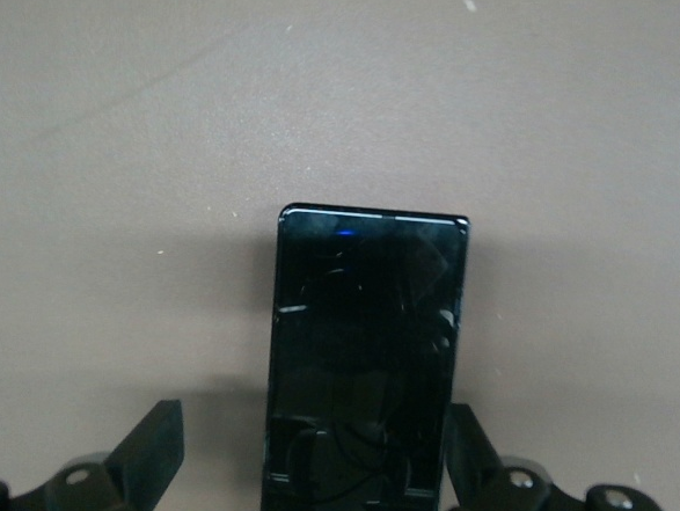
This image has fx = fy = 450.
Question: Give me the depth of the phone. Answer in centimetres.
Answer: Roughly 16.0 centimetres.

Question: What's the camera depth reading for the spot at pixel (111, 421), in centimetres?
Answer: About 18.7 centimetres from the camera.

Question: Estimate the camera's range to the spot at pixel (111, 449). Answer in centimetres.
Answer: Roughly 18.9 centimetres.

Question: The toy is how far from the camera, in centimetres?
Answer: The camera can't see the toy from here.

